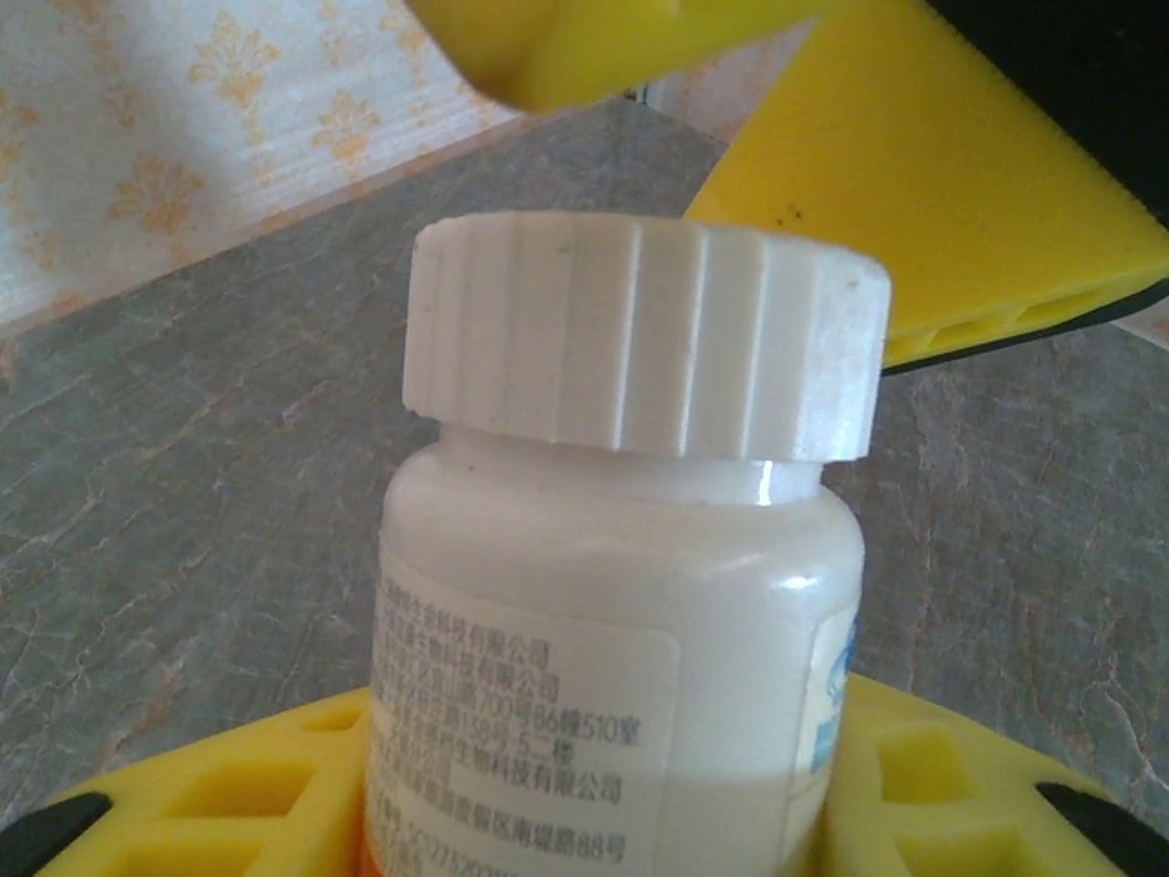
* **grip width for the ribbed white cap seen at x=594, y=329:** 1.8 cm
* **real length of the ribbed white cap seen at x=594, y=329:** 4.4 cm
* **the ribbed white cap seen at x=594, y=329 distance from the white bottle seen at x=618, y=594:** 2.1 cm
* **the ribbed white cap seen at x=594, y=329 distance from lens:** 5.6 cm
